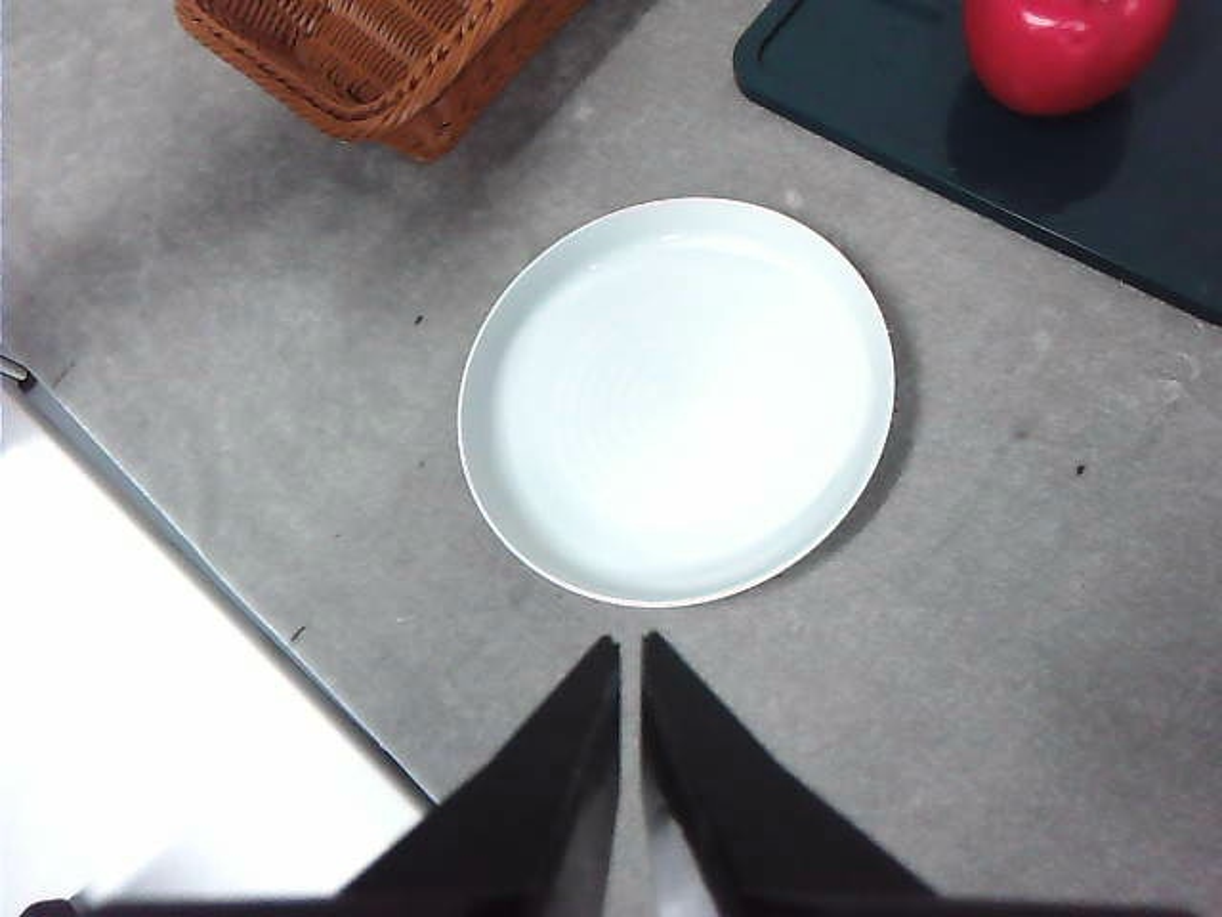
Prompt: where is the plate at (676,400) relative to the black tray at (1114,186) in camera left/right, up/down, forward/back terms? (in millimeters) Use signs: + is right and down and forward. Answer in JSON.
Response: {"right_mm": -177, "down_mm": 86, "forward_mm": 20}

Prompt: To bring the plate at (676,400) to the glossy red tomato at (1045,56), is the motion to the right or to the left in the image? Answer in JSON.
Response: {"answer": "right"}

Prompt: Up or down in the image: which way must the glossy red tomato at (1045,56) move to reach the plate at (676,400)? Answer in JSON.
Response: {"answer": "down"}

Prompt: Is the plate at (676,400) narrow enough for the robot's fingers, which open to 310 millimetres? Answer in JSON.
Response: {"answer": true}

